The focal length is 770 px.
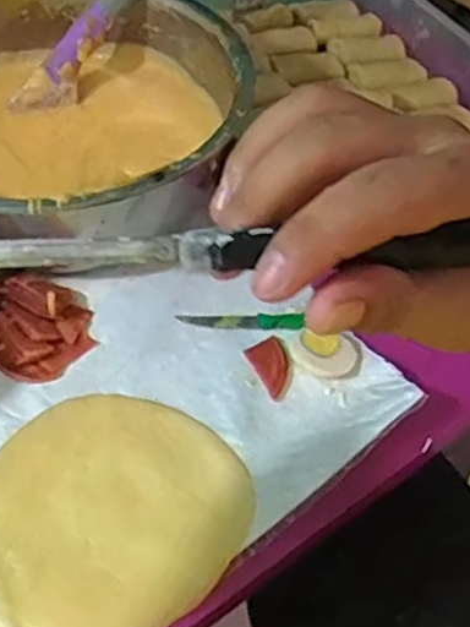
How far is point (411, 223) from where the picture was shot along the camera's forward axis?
0.727 ft

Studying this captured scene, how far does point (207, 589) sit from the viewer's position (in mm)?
478

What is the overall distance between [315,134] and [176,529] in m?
0.333

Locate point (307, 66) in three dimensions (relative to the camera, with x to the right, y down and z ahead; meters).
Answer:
(0.076, -0.259, 0.795)

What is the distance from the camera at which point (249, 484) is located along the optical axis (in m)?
0.520

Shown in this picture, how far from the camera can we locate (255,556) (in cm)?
48.9

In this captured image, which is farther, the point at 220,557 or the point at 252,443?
the point at 252,443

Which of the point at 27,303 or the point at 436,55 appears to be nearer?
the point at 27,303

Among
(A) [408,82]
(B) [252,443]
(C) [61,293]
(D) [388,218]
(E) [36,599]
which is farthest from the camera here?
(A) [408,82]

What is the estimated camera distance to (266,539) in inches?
19.46

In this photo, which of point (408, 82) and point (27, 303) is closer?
point (27, 303)

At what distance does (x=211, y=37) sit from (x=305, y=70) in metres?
0.151

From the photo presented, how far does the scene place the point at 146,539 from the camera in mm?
497

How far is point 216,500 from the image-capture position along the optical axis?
0.514m

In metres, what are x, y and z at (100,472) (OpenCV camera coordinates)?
(-0.088, 0.104, 0.524)

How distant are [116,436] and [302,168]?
34.7 cm

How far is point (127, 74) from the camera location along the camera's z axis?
72.4 cm

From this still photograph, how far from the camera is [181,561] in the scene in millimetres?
489

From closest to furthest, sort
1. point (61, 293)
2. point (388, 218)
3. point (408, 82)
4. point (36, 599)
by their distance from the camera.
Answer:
point (388, 218)
point (36, 599)
point (61, 293)
point (408, 82)

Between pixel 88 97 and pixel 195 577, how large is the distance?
44.0 centimetres

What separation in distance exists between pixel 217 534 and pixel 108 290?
219 mm

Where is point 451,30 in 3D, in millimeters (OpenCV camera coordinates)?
(223, -292, 773)

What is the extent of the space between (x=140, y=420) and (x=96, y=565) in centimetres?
10.4
